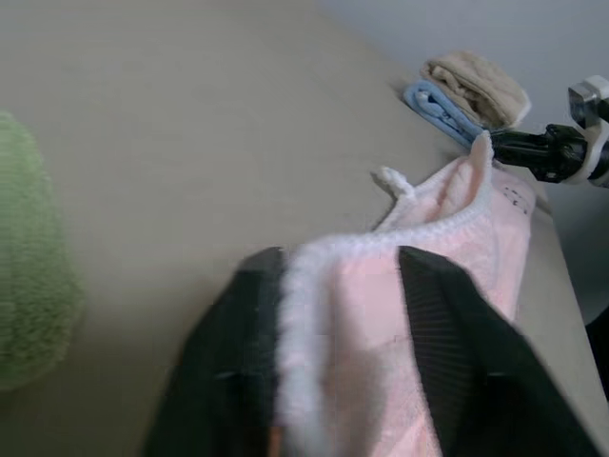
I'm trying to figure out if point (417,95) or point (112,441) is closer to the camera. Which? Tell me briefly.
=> Point (112,441) is the nearer one.
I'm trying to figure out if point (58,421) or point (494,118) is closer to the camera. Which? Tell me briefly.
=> Point (58,421) is the nearer one.
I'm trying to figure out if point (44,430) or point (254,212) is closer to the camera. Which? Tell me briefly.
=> Point (44,430) is the nearer one.
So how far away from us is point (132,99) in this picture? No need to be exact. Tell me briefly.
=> The depth is 20cm.
